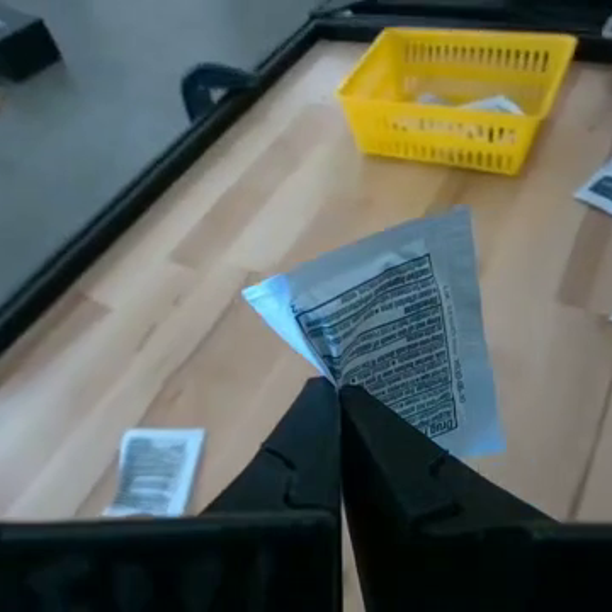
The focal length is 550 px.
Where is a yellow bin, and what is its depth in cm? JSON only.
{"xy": [456, 67], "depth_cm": 45.7}
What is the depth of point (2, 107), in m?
2.647
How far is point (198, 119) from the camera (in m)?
0.505
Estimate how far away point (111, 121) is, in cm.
237.2
